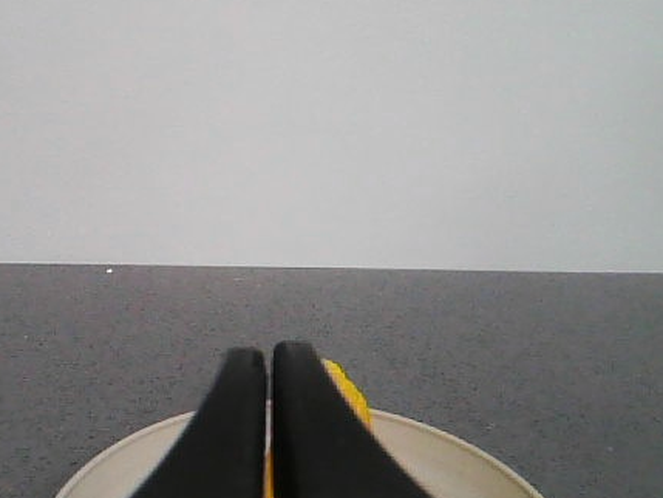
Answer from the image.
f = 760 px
**Question:** Checking: how far is the point at 155,412 from my camera right now?
[A] 202 millimetres
[B] 420 millimetres
[C] 606 millimetres
[D] 292 millimetres
**Answer:** [B]

**Question:** Where along the depth axis is the point at 207,93, counting from the camera?
[A] 2955 millimetres
[B] 1361 millimetres
[C] 289 millimetres
[D] 627 millimetres
**Answer:** [D]

**Question:** What is the distance between the point at 207,93 and the point at 659,344, measured point to point?
[A] 662 millimetres
[B] 132 millimetres
[C] 387 millimetres
[D] 226 millimetres
**Answer:** [C]

